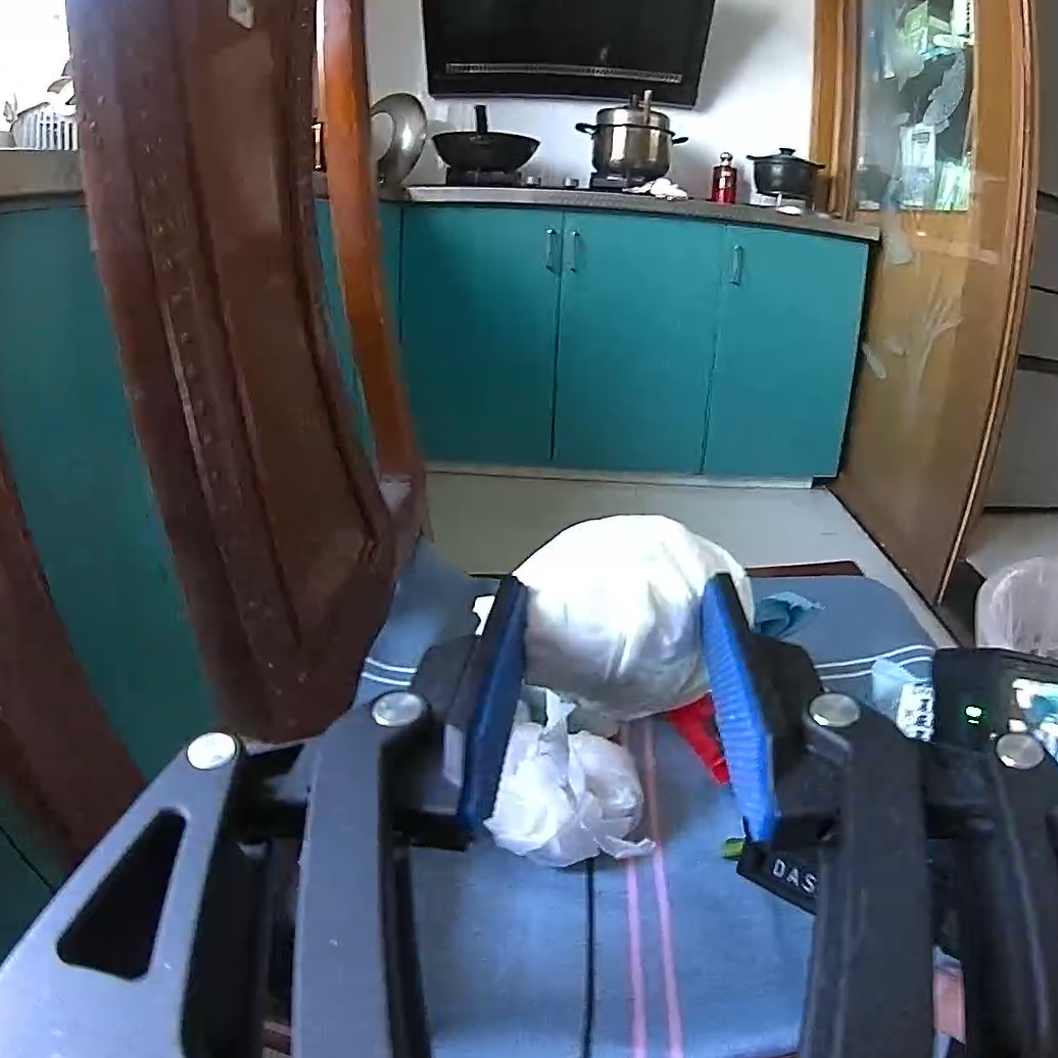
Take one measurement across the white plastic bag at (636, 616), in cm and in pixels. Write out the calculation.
Actual size ≈ 4.1 cm
Edge pixels: (624, 516), (649, 714)
Apparent size = √((649 - 624)² + (714 - 516)²) = 200 px
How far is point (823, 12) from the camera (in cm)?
177.2
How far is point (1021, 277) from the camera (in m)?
1.006
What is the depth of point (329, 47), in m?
0.357
